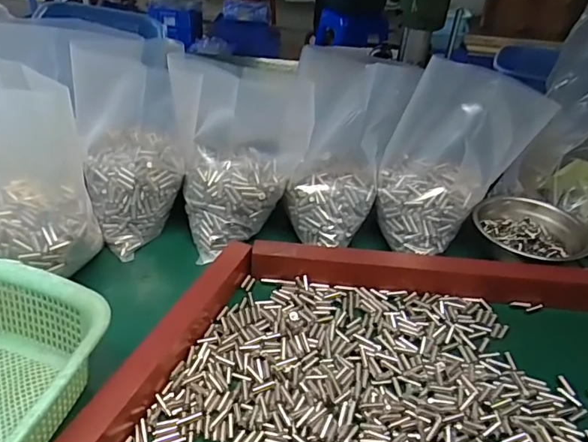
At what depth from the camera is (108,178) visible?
0.54 m

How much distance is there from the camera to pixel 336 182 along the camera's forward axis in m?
0.57

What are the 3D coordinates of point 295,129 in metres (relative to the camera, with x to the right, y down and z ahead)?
(0.001, -0.103, 0.550)

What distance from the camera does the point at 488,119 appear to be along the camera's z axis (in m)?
0.54

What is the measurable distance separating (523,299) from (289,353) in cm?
27.1

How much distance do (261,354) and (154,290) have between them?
22.8cm

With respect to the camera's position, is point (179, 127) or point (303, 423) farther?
point (179, 127)

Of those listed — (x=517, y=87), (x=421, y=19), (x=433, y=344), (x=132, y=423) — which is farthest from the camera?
(x=421, y=19)

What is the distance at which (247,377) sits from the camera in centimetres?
42.1

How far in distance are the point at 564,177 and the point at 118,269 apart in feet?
1.86

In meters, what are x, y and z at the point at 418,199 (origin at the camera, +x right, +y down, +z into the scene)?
(0.139, -0.023, 0.552)

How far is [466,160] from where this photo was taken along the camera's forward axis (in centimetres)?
55.1

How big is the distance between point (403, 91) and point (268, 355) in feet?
1.00

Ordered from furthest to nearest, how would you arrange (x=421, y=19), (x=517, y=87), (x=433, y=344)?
(x=421, y=19) > (x=517, y=87) > (x=433, y=344)

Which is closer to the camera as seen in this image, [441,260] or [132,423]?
[132,423]

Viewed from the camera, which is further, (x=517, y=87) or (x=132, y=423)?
(x=517, y=87)

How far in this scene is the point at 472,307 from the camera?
51.5 cm

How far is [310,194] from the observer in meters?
0.56

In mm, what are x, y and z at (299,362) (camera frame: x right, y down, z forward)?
(5, 129, 437)

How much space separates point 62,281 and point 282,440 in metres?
0.22

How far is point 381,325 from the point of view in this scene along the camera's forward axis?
0.48 m

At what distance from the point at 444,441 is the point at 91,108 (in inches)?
18.56

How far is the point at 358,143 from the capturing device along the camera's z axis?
53.3cm
